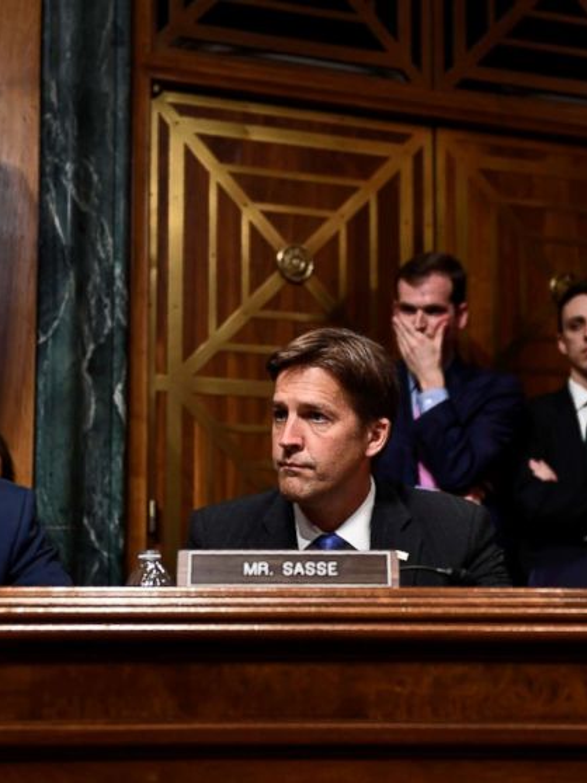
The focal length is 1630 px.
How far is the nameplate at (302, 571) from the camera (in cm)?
204.9
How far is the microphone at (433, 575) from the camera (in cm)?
287.5
